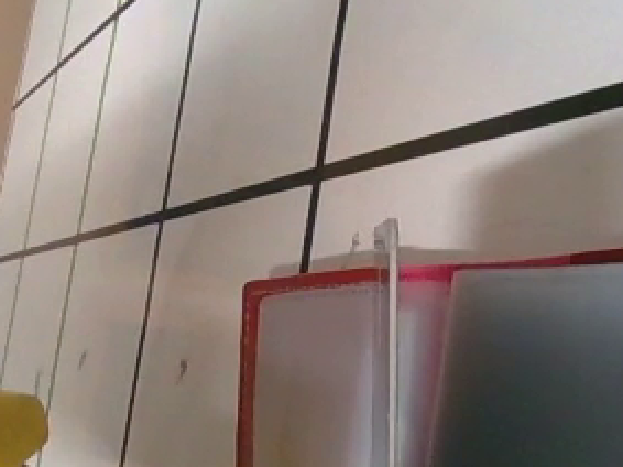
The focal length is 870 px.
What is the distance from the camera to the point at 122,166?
0.344m

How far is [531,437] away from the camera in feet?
0.376

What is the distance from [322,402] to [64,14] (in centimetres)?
39.4

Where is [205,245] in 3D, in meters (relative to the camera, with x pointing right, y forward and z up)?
(-0.030, 0.254, -0.004)

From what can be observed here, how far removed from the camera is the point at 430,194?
0.165 meters

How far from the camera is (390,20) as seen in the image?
7.58 inches

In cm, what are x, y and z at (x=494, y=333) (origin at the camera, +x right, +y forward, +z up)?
(2.7, 12.6, -1.5)

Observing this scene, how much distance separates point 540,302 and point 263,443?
75 mm

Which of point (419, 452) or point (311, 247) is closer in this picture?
point (419, 452)

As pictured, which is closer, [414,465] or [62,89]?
[414,465]

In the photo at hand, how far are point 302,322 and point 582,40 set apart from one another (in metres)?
0.071

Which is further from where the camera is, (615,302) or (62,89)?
(62,89)

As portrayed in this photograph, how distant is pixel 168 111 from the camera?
30.8 cm

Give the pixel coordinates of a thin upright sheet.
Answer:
(386, 428)

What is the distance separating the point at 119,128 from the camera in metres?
0.354

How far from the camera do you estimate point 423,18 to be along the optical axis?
0.181 meters

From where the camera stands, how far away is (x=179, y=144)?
29.2 cm

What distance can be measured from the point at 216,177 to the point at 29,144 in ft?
0.921
